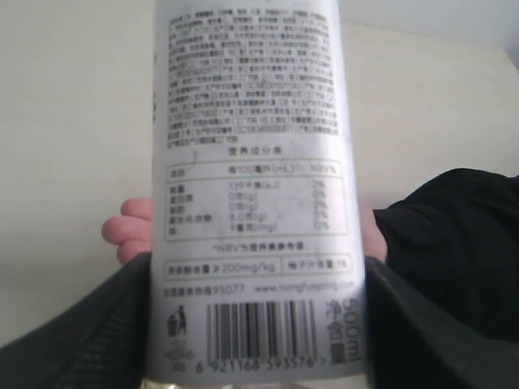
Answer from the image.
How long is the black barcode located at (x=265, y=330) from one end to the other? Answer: 26 mm.
